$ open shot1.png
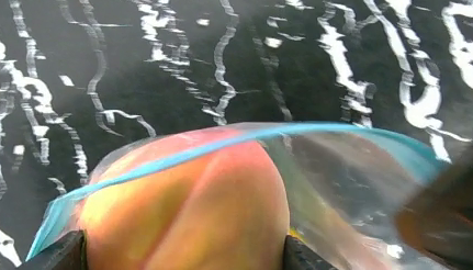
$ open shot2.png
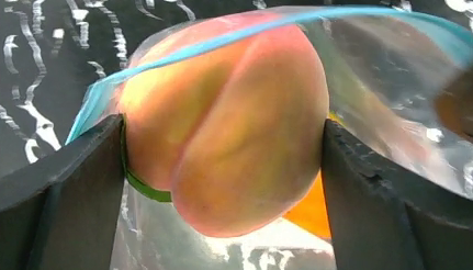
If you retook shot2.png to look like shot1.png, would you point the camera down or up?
up
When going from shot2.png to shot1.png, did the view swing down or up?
up
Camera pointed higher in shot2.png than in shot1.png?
no
